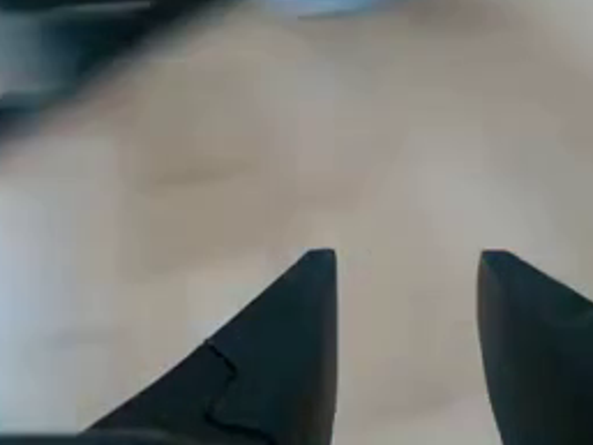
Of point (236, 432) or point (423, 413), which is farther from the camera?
point (423, 413)

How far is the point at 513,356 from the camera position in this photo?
0.089 meters

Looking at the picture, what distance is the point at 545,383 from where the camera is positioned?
80mm

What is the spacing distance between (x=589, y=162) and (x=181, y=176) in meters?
0.228

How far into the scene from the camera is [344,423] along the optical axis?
0.924ft

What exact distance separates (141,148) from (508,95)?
0.233 meters

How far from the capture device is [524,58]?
0.371 m

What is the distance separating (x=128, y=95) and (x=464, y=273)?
0.316 m

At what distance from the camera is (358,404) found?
0.933 feet

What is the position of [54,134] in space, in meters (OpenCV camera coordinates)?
(-0.172, -0.063, 0.538)

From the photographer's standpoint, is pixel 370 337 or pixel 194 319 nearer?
pixel 370 337

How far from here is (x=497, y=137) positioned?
34.3 cm

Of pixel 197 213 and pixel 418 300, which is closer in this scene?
pixel 418 300

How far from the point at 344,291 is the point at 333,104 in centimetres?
13.3

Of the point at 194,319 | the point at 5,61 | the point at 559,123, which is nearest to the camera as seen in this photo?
the point at 559,123

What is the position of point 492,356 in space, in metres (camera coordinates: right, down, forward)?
(0.025, 0.017, 0.097)

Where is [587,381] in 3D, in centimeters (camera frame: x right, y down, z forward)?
(2.7, 1.5, 6.9)

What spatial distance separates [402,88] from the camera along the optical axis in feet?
1.310

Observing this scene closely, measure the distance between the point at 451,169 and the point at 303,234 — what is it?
7.6cm

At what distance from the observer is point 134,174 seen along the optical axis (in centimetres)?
45.6

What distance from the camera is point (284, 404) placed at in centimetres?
6.5

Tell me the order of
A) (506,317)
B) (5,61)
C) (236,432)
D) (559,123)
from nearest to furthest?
(236,432) < (506,317) < (559,123) < (5,61)
